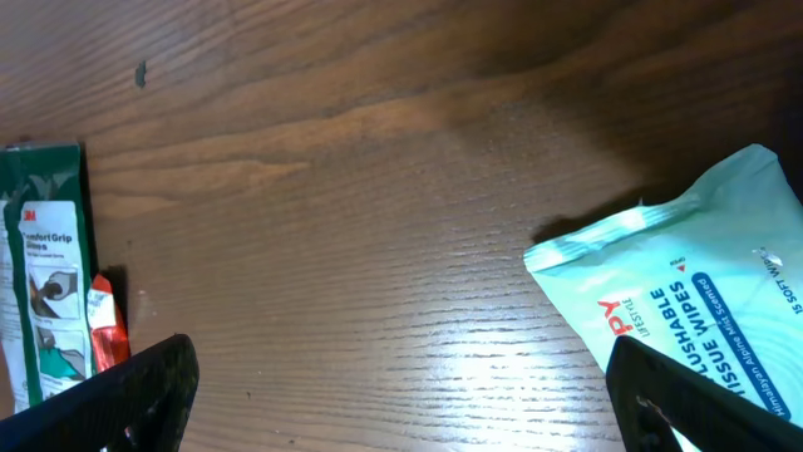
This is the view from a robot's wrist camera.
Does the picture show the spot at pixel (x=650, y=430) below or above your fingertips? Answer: below
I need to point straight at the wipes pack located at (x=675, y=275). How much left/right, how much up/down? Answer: right: 9.2 cm and up: 0.0 cm
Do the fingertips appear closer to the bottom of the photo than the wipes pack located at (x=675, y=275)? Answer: yes
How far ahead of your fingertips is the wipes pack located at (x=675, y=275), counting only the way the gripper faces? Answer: 4.3 cm
